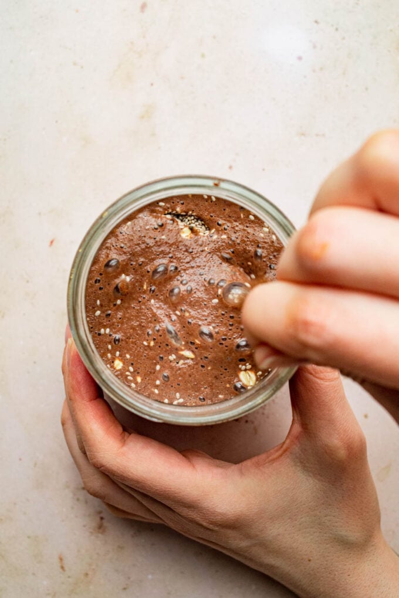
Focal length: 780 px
What's the glass jar seen at (78, 315)'s width? Answer in a sentence.
=> The real width of the glass jar seen at (78, 315) is roughly 9.8 cm.
I'd like the distance from the camera to the glass jar seen at (78, 315). Answer in a sentence.
=> The glass jar seen at (78, 315) lies at roughly 31.3 cm from the camera.
